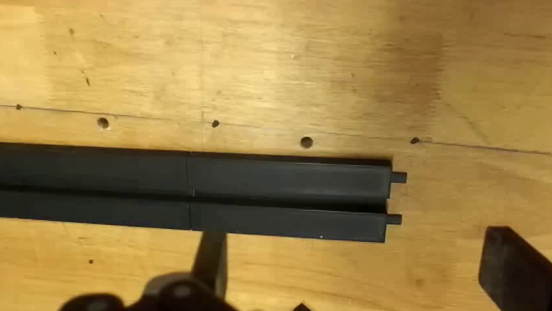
| the spot at pixel (148, 43) depth value | 13.6 in |
| the spot at pixel (345, 32) depth value | 12.9 in |
| the spot at pixel (500, 77) depth value | 12.8 in |
| the spot at pixel (236, 90) depth value | 13.9 in |
| the spot at pixel (530, 233) depth value | 14.4 in |
